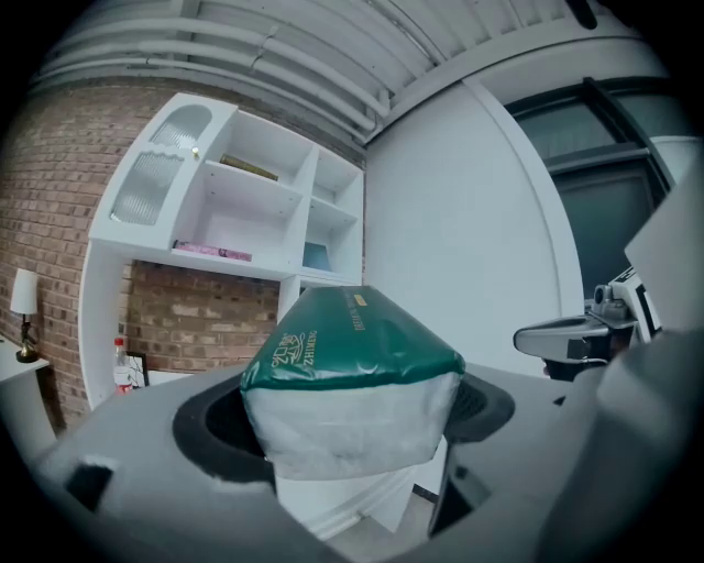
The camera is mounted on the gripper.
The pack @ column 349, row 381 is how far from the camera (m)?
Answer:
approx. 0.061 m
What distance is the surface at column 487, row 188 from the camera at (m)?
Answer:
approx. 0.659 m
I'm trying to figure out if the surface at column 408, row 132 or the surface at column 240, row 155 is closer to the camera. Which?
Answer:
the surface at column 240, row 155
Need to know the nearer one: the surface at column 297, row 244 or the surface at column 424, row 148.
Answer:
the surface at column 297, row 244
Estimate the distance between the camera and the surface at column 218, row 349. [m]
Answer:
approx. 0.594 m
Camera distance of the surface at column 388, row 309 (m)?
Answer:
approx. 0.110 m
